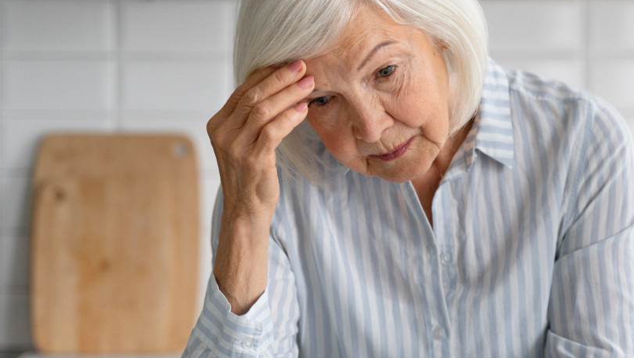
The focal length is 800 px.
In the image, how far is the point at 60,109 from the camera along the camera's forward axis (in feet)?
6.27

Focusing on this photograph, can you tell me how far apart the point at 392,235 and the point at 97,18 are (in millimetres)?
1169

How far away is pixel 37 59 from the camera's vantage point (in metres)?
1.91

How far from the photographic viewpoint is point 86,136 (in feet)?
6.18

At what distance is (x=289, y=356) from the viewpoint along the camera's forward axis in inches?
38.7

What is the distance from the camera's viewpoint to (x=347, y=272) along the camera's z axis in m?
1.00

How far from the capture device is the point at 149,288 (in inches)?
72.4

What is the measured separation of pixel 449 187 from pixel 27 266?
1286 millimetres

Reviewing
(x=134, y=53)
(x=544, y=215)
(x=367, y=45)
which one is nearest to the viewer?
(x=367, y=45)

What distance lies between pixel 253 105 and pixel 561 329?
45 cm

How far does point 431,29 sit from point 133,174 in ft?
3.83

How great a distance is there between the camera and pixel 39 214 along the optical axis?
6.07ft

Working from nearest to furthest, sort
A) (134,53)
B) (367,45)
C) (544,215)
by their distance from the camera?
(367,45), (544,215), (134,53)

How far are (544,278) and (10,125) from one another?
1.40 metres

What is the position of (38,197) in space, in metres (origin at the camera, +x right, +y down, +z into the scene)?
(-0.63, 0.04, 1.85)

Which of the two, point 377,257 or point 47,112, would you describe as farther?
point 47,112

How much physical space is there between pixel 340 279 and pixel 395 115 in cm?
26

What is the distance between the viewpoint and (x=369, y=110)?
2.67 ft

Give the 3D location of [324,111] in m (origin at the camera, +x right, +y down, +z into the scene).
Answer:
(0.01, -0.07, 0.85)

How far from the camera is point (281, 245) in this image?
39.7 inches

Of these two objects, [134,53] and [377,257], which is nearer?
[377,257]

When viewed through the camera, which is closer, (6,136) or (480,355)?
(480,355)

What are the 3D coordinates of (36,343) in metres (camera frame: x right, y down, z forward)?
(-0.63, 0.37, 1.84)
